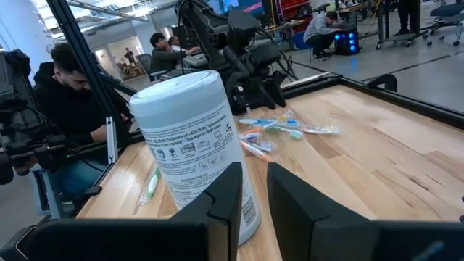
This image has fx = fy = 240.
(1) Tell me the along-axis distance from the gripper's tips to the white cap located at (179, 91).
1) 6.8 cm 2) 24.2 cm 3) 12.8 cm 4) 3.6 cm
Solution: 3
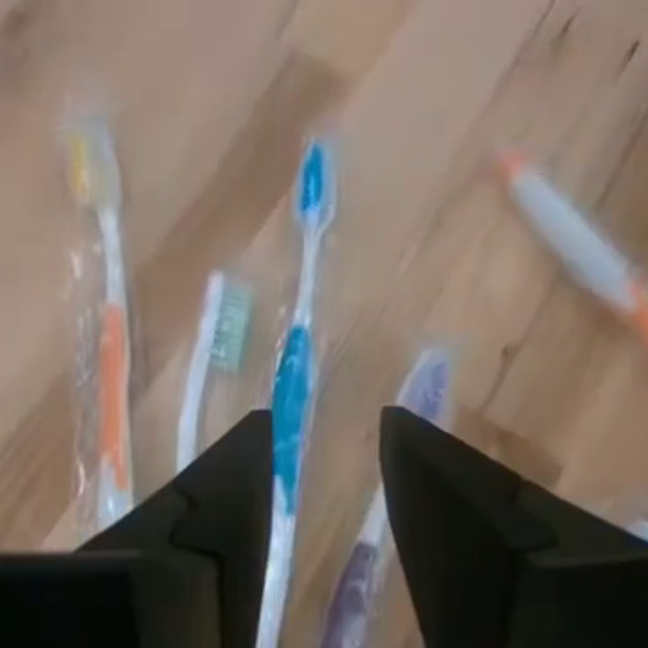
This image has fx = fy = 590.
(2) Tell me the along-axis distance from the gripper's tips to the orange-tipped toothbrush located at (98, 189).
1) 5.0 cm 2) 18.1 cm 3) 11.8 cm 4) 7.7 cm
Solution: 3
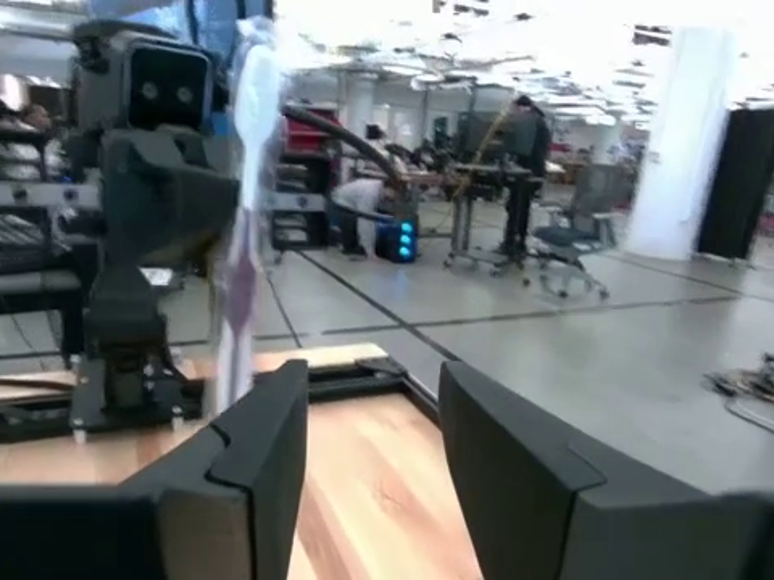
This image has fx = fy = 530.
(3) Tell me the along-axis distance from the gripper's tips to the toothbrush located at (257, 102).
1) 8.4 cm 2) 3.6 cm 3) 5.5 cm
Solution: 1
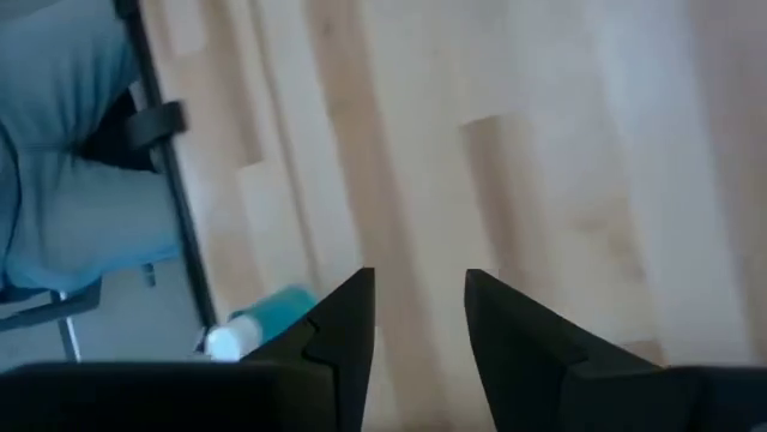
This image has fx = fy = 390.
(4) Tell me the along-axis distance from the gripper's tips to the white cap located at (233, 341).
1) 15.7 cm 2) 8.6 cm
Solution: 2
